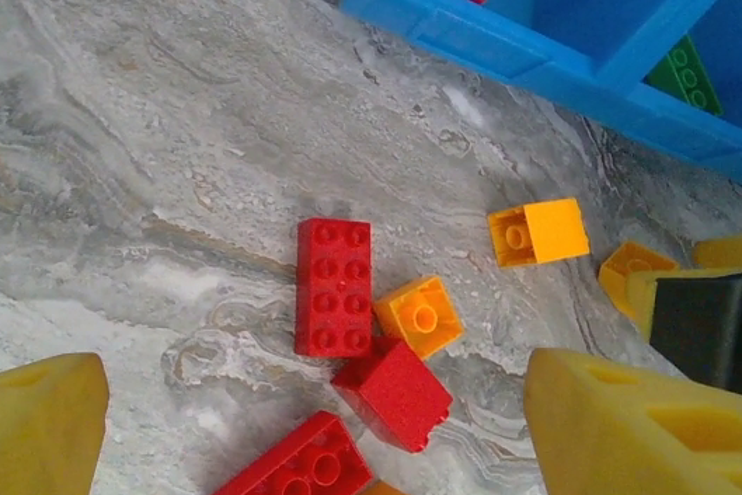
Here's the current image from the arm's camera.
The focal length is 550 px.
(1) Is the width of the small plastic lego brick located at x=333, y=286 shorter than 7.4 cm?
Solution: yes
(2) Tell me whether the small plastic lego brick located at x=333, y=286 is left or right of the rectangular plastic bin located at x=487, y=37 in the image.
Solution: left
(3) Compared to the small plastic lego brick located at x=333, y=286, which way vertically is the rectangular plastic bin located at x=487, y=37 in the image, down or up?
Solution: up
